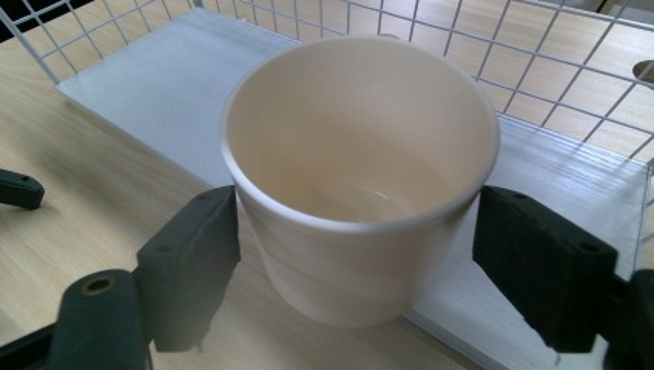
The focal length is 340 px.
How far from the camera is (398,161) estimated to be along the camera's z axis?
6.32 inches

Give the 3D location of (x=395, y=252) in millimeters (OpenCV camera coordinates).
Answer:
(15, 15, 74)

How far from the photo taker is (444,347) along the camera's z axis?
0.16 m

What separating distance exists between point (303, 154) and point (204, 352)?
0.349 feet

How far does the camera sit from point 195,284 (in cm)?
7.1

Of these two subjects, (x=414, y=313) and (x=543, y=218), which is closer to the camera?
(x=543, y=218)

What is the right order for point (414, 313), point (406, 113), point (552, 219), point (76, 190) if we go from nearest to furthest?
point (552, 219)
point (406, 113)
point (414, 313)
point (76, 190)

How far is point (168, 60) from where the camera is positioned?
28.5cm

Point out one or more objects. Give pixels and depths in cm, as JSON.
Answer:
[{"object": "cream cup", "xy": [358, 178], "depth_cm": 17.9}]

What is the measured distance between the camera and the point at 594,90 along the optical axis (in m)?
0.27

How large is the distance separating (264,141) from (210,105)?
14.7 cm

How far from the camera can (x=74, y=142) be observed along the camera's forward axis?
0.25 metres

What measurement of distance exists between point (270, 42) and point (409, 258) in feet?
0.88

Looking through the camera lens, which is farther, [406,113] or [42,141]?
[42,141]

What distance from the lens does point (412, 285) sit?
0.321 ft

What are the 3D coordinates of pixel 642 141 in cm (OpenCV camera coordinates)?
(22.2, -3.1, 23.4)

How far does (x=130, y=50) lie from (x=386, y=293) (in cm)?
31.3

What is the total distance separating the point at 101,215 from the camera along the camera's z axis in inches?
8.26
